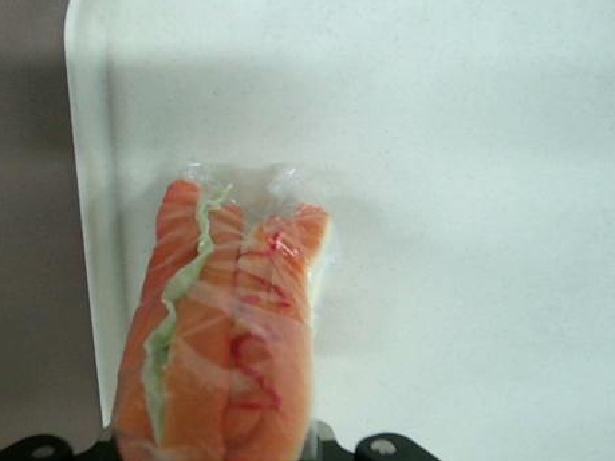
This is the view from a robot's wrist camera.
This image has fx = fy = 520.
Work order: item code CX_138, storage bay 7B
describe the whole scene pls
Two filled bread rolls in clear plastic wrap sit at the bottom of the view, one with a green leafy filling and the other with a squiggle of red sauce. They're over a pale, speckled tray-like surface with a rounded corner, and a grey-brown surface shows along the left. Dark gripper parts poke in at the bottom edge.

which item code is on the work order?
CX_138

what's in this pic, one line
A clear-wrapped pair of filled bread rolls, held at or near a dark gripper over a pale tray.

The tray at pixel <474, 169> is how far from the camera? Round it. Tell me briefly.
From the lens, the tray at pixel <474, 169> is about 20 centimeters away.

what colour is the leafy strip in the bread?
Pale green

